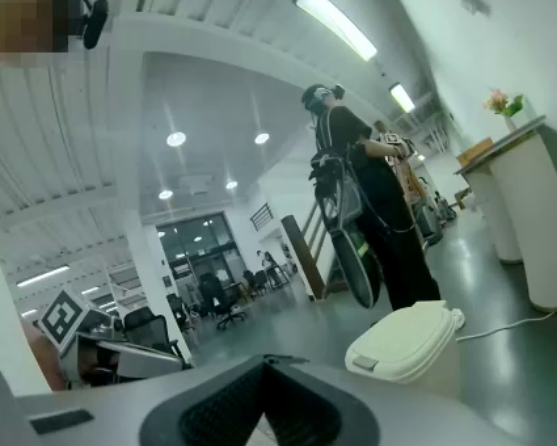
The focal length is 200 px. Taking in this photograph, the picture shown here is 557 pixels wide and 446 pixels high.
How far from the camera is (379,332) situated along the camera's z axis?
47.8cm

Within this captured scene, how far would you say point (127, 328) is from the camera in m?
1.567

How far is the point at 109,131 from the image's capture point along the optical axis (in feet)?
5.542

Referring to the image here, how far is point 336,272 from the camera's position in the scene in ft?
9.874

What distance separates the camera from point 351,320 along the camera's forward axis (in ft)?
5.253

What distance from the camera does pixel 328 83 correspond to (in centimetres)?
250.3

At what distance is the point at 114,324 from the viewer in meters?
0.201

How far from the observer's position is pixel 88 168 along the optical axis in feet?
6.103

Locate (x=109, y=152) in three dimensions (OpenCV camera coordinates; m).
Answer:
(-1.983, -0.922, 1.901)

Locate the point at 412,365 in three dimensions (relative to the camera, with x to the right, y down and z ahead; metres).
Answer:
(0.276, 0.271, 0.294)

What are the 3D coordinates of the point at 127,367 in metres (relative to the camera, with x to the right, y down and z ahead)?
(-0.170, 0.157, 0.150)

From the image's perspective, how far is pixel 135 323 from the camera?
5.326ft
